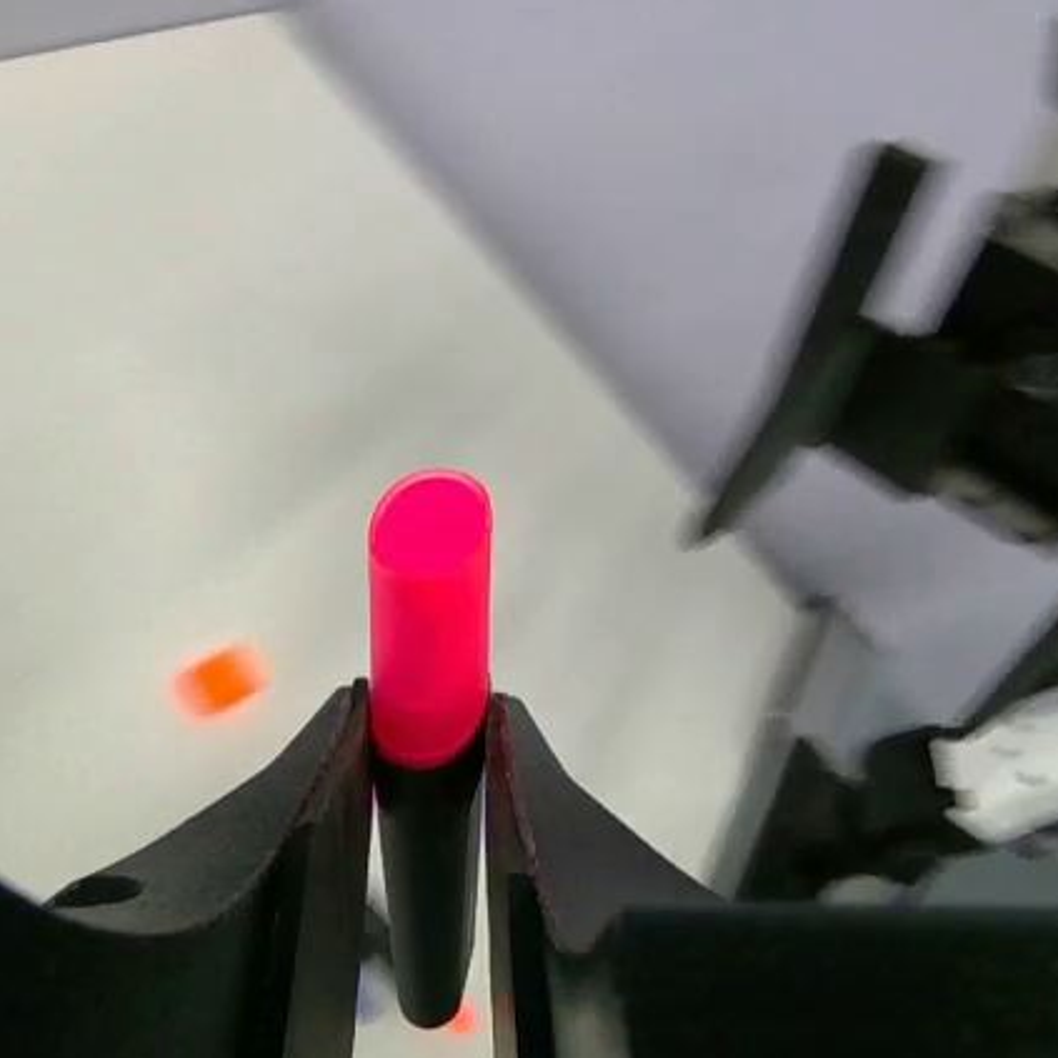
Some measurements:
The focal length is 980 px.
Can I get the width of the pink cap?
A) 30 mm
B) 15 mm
B)
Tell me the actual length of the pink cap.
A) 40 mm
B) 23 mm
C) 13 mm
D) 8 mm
A)
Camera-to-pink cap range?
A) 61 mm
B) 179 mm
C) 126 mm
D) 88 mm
C)
